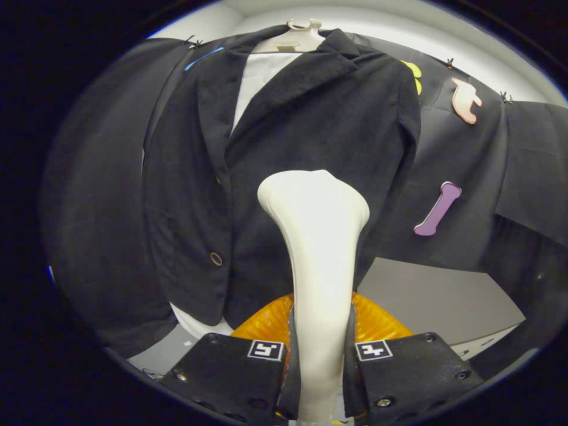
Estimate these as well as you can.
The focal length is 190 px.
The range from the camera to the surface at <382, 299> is 29.3 centimetres.
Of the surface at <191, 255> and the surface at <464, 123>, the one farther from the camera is the surface at <464, 123>.
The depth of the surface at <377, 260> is 42.7 centimetres.
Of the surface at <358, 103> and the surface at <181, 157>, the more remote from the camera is the surface at <181, 157>.
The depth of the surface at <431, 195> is 60.2 centimetres.
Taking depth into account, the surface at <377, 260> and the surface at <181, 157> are 48.8 centimetres apart.
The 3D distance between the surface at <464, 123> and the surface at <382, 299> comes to 85.0 centimetres.
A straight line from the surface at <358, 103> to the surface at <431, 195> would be 67.3 centimetres long.
